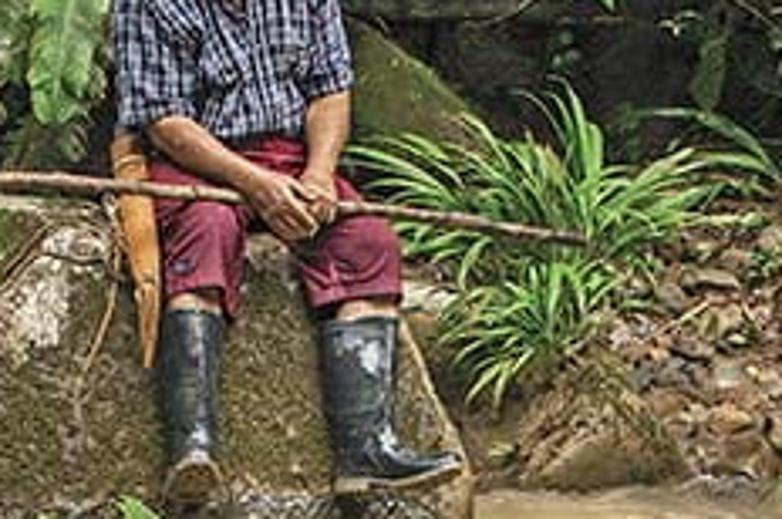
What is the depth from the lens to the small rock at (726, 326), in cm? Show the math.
Edges: (697, 324), (748, 324)
True span across the line of sight ≈ 15.8 cm
Span in pixels = 748 − 697 = 51 px
Focal length ≈ 1950 px
Depth = focal length × true span / span in pixels = 1950 × 15.8 / 51 = 604.1 cm
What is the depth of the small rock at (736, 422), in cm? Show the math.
Edges: (704, 423), (762, 423)
True span across the line of sight ≈ 16.5 cm
Span in pixels = 762 − 704 = 58 px
Depth = focal length × true span / span in pixels = 1950 × 16.5 / 58 = 554.7 cm
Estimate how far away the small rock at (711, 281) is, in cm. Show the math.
Edges: (680, 281), (741, 283)
True span across the line of sight ≈ 19.6 cm
Span in pixels = √((741 − 680)² + (283 − 281)²) = 61 px
Depth = focal length × true span / span in pixels = 1950 × 19.6 / 61 = 626.6 cm
